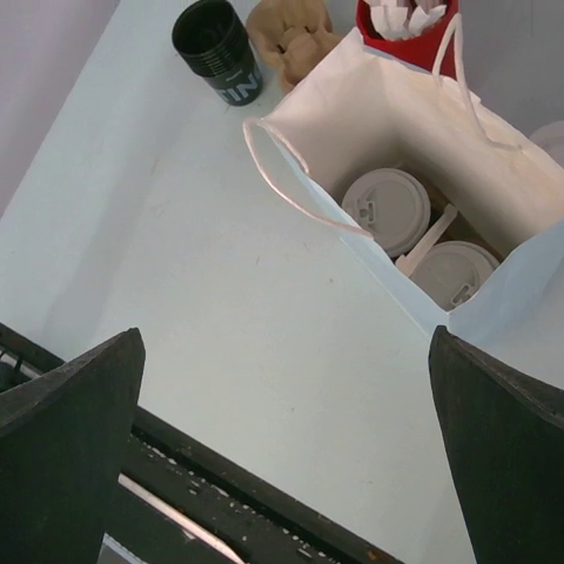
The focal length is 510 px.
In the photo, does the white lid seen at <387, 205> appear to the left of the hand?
no
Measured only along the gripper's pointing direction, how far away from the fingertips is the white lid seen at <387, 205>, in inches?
11.7 inches
